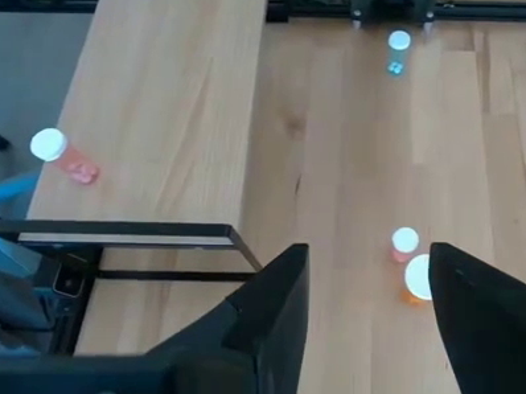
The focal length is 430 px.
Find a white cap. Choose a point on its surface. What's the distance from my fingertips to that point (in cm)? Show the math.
Where the fingertips would meet: at (367, 259), depth: about 10.9 cm
White cap: at (50, 142), depth: about 34.9 cm
Forward = object depth - fingertip depth = 34.9 - 10.9 = 24.0 cm
Right of the fingertips: about -23.7 cm
Down from the fingertips: about -5.5 cm
Straight-line distance = sqrt(forward^2 + right^2 + down^2) = sqrt(24.0^2 + (-23.7)^2 + (-5.5)^2) = 34.2 cm
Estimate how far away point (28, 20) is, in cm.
182.7
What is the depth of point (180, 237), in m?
0.341
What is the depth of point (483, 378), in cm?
7.7
